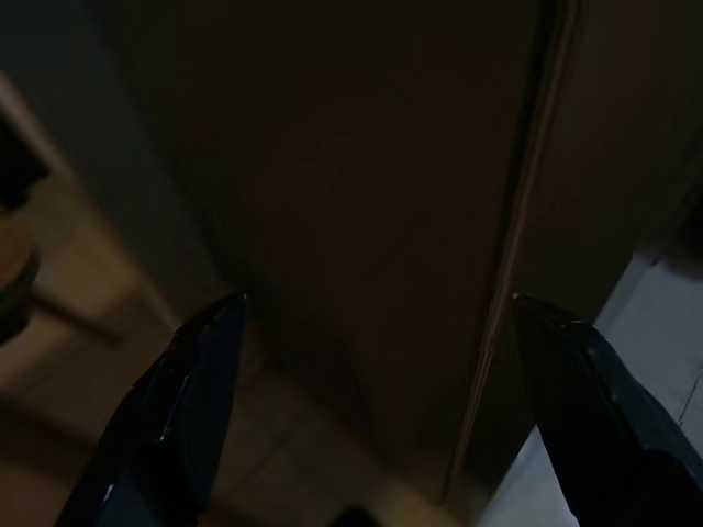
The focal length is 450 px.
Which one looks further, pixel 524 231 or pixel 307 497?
pixel 307 497

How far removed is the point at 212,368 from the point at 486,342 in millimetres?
307

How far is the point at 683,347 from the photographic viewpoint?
941 mm

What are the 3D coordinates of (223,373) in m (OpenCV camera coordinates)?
(-0.027, 0.024, 0.093)

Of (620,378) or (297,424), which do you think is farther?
(297,424)

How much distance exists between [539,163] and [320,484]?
812mm

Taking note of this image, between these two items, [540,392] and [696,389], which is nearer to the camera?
[540,392]

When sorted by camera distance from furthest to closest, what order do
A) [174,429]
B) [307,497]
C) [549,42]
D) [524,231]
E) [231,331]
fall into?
[307,497] > [524,231] > [549,42] > [231,331] > [174,429]

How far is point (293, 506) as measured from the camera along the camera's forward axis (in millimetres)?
836

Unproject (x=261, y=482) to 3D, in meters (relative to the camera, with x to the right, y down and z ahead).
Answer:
(-0.183, 0.445, 0.870)

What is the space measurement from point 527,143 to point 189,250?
791 mm

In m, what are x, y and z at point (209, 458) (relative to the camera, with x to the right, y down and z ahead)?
(-0.028, 0.038, 0.084)

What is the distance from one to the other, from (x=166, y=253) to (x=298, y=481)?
1.703 feet

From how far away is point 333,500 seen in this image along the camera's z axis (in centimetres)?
83.5

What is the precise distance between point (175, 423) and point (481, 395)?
1.304ft

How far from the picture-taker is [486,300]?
1.071 ft

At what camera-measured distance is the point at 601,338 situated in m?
0.083

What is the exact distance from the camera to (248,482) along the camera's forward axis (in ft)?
2.873

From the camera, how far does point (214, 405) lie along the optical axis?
3.43 inches

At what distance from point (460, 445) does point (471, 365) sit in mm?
196

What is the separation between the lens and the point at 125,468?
0.208 ft

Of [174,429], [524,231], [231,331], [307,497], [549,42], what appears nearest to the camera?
[174,429]

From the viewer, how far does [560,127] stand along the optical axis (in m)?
0.207
